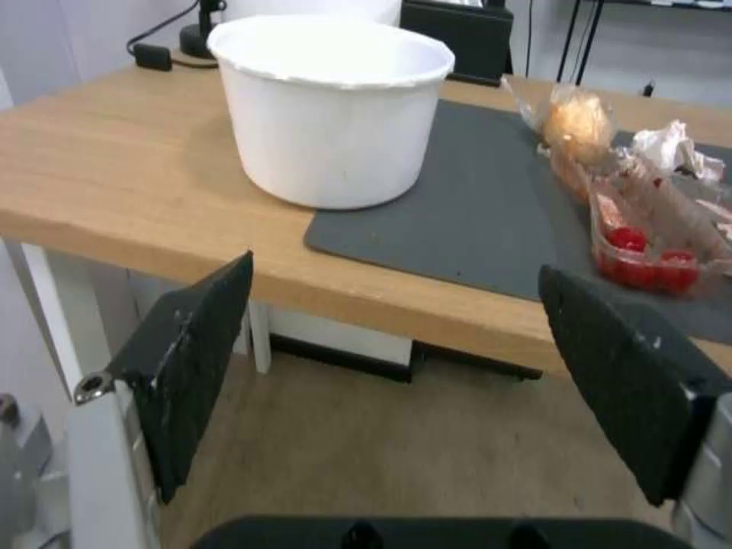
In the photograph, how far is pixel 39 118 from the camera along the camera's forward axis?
435 mm

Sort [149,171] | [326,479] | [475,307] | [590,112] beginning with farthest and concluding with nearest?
[326,479], [590,112], [149,171], [475,307]

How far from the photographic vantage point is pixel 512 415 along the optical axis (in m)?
1.183

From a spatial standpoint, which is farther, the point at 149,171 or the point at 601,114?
the point at 601,114

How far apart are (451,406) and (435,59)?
95.9 centimetres

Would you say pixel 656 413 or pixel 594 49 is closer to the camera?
pixel 656 413

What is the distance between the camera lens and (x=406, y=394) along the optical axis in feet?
3.970

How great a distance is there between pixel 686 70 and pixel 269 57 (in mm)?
3226

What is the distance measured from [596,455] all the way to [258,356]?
3.521ft

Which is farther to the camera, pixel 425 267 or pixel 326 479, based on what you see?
pixel 326 479

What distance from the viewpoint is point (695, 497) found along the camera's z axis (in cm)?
7.3

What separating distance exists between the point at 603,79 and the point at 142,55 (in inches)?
117.37

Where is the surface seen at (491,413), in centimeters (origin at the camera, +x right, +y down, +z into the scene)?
(40.8, 32.8, 118.2)

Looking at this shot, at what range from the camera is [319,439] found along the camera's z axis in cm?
107.9

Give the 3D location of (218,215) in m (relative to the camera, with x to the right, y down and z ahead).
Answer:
(-0.131, -0.041, 0.333)

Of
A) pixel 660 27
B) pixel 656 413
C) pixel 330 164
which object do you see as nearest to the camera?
pixel 656 413

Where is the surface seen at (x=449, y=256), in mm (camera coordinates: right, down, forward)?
(71, -13, 308)

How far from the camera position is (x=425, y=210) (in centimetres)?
35.3

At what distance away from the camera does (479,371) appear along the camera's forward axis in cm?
129.7

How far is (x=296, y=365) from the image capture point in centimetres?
125.5

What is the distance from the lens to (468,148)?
46.7cm

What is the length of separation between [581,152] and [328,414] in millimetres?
892

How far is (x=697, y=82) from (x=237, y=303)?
3.497m
